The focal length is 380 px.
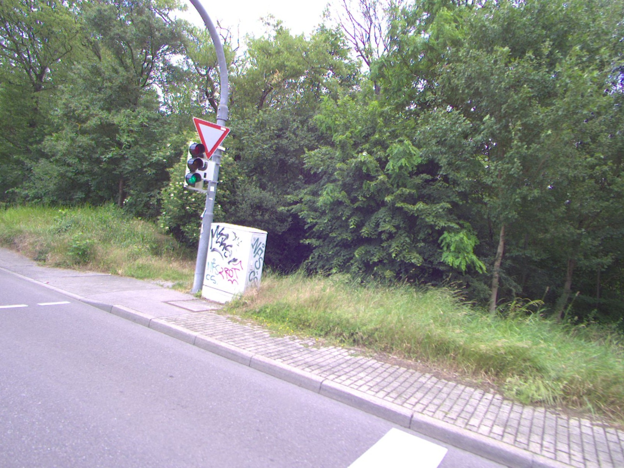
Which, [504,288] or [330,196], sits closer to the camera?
[504,288]

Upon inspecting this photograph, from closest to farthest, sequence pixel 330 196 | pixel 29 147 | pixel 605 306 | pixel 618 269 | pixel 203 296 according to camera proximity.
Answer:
pixel 203 296 < pixel 330 196 < pixel 605 306 < pixel 618 269 < pixel 29 147

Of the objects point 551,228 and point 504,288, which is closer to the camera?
point 551,228

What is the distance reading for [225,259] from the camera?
24.7ft

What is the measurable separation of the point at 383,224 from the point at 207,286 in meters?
4.49

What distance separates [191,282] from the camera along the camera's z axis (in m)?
8.87

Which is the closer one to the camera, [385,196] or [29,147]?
[385,196]

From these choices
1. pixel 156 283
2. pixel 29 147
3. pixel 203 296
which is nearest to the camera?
pixel 203 296

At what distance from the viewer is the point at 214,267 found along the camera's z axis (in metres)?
7.68

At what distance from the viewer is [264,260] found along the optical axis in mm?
7581

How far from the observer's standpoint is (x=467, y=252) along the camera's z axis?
855 cm

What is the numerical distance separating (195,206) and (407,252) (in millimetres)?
6680

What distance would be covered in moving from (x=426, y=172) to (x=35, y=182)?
16.6m

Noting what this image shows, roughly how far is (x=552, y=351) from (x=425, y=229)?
4.56m

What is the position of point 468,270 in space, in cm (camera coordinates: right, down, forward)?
(360, 81, 876)

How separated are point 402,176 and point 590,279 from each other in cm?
822

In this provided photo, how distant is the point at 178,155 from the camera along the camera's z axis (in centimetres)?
1412

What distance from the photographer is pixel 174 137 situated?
13.0m

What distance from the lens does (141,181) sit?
14.3m

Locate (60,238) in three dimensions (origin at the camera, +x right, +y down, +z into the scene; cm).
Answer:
(-654, 12, 1015)

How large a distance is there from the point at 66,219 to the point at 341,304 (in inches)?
366

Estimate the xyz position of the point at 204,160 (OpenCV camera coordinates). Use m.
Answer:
(-2.21, -1.47, 8.05)

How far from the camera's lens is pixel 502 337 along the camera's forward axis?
518 centimetres
